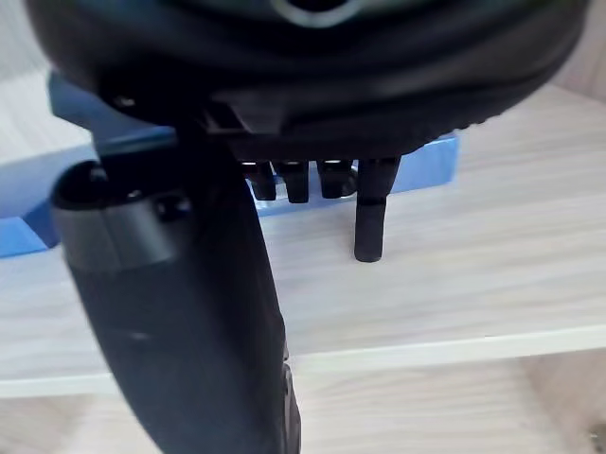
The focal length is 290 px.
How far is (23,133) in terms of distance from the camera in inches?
16.59

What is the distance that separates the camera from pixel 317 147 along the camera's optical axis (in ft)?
0.219

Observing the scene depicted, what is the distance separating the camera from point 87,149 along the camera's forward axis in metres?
0.406

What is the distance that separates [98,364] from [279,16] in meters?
0.154

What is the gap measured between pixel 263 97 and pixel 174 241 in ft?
0.097

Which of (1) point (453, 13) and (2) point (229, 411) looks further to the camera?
(2) point (229, 411)

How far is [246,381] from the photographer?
0.210ft

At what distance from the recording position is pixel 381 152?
0.070 m

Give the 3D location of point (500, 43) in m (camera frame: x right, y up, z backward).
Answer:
(0.029, 0.028, -0.042)

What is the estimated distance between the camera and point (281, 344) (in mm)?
83

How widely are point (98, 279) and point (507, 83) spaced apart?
80mm

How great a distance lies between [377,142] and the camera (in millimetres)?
65

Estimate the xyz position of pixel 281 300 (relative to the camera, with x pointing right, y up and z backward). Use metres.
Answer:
(-0.014, -0.035, -0.143)

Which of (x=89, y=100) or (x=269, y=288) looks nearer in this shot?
(x=89, y=100)

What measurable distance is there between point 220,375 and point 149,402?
0.015 metres

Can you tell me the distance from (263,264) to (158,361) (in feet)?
0.097

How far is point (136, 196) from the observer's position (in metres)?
0.047

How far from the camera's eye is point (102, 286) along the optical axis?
0.050 m

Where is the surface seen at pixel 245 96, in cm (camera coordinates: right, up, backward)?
(-1.1, 2.3, -5.0)

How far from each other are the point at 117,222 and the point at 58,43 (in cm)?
3.0
